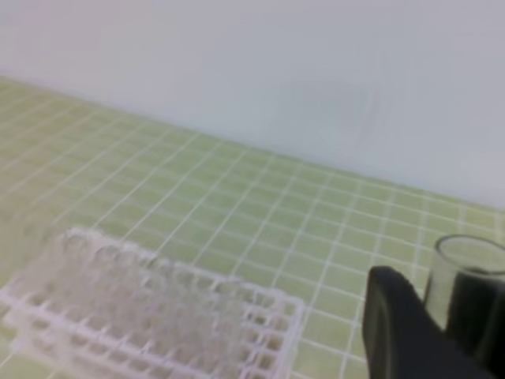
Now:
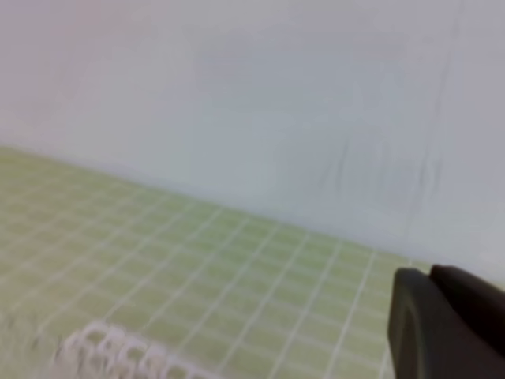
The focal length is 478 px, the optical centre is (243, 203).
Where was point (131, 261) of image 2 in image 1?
[112, 182]
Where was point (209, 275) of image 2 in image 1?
[182, 193]
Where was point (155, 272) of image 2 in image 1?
[133, 190]
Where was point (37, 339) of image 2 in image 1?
[32, 245]
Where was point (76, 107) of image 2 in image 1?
[53, 40]
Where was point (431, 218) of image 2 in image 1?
[381, 140]
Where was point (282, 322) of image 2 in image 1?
[245, 230]
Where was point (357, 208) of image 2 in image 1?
[316, 133]
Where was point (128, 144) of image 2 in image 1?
[105, 75]
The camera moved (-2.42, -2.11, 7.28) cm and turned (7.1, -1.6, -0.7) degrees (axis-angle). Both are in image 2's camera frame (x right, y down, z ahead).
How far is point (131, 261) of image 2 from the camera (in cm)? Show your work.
In image 1: (112, 182)
Lens distortion: small
Corrected for the turn = (112, 182) rotated by (-7.1, 1.6, 0.7) degrees = (126, 240)
Parallax in y = 240 − 261 = -21 px
Pixels from centre = 240 − 203 = 37 px
Depth = (focal length × move down − pixels from centre × move ahead) ÷ parallax = (478 × (-2.11) − 37 × 7.28) ÷ (-21) = (-1008.58 − 269.36) ÷ (-21) = -1277.94 ÷ (-21) = 60.9 cm
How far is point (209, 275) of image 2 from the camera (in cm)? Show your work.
In image 1: (182, 193)
Lens distortion: small
Corrected for the turn = (182, 193) rotated by (-7.1, 1.6, 0.7) degrees = (195, 252)
Parallax in y = 252 − 275 = -23 px
Pixels from centre = 252 − 203 = 49 px
Depth = (focal length × move down − pixels from centre × move ahead) ÷ parallax = (478 × (-2.11) − 49 × 7.28) ÷ (-23) = (-1008.58 − 356.72) ÷ (-23) = -1365.3 ÷ (-23) = 59.4 cm
